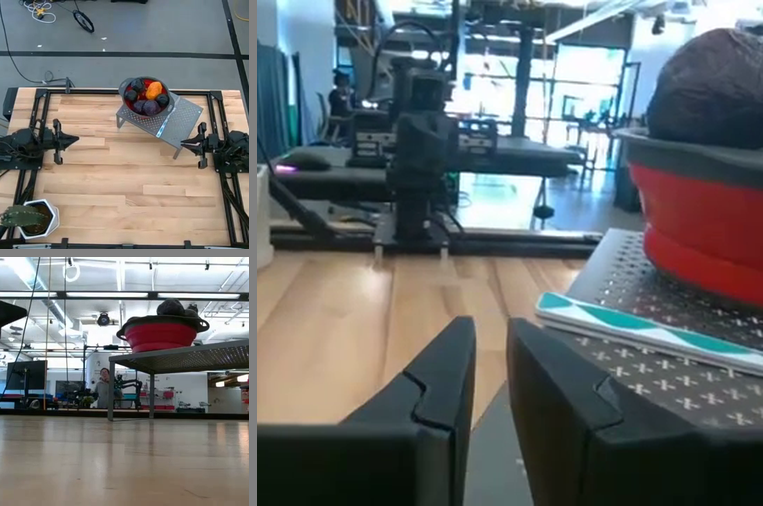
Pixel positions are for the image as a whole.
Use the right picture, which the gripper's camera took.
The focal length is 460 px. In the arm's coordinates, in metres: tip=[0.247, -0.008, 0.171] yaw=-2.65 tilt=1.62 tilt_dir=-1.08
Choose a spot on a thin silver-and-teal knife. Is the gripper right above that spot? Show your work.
Thin silver-and-teal knife: at (685, 342)
Spot straight below the gripper: (483, 479)
Offset right in the image ≈ 0.084 m
Offset up in the image ≈ 0.064 m
Image right, in the arm's axes = (cos(yaw), sin(yaw)) = (cos(-2.65), sin(-2.65)) = (-0.882, -0.472)
Image up, in the arm's axes = (-sin(yaw), cos(yaw)) = (0.472, -0.882)
Move = offset right × image right + offset up × image up = 0.084 × (-0.882, -0.472) + 0.064 × (0.472, -0.882) = (-0.044, -0.096) m
Target = tip + move = (0.247, -0.008) + (-0.044, -0.096) = (0.203, -0.104) m
Length of the move = √((-0.044)² + (-0.096)²) = 0.106 m
Lined up (within 0.02 m)? 0.106 ≥ 0.02, so no
